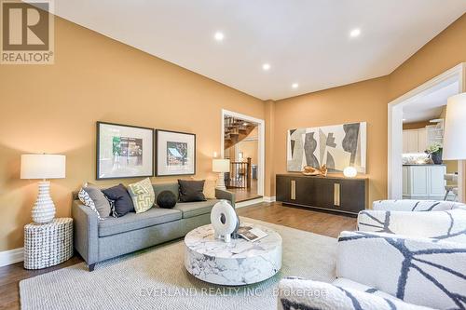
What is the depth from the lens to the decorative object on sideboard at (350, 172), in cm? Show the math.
Edges: (342, 171), (357, 171)
Physical size across the line of sight ~ 32.9 cm
Size in the image = 357 - 342 = 15 px
Focal length ~ 210 px
Distance from the camera = focal length * physical size / size in the image = 210 * 32.9 / 15 = 460.6 cm
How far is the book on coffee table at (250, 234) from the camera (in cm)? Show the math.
Edges: (237, 232), (267, 235)
Physical size across the line of sight ~ 32.8 cm
Size in the image = sqrt((267 - 237)**2 + (235 - 232)**2) = 30 px
Distance from the camera = focal length * physical size / size in the image = 210 * 32.8 / 30 = 229.6 cm
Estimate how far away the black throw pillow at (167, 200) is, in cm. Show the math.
Edges: (156, 199), (176, 199)
Physical size across the line of sight ~ 30.8 cm
Size in the image = 176 - 156 = 20 px
Distance from the camera = focal length * physical size / size in the image = 210 * 30.8 / 20 = 323.4 cm
